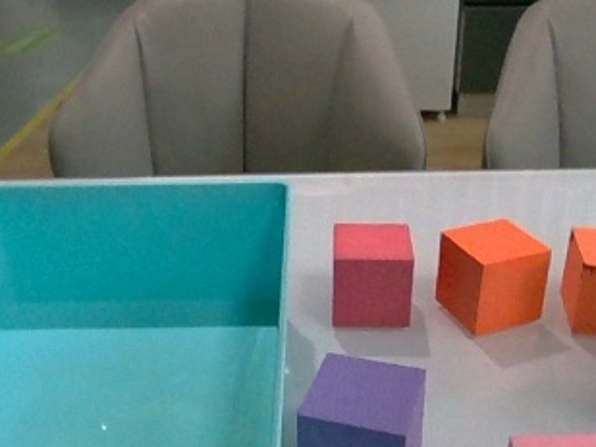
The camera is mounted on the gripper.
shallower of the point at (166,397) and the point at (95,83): The point at (166,397)
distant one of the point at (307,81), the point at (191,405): The point at (307,81)
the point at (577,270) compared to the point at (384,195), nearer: The point at (577,270)
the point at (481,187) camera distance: 826 millimetres
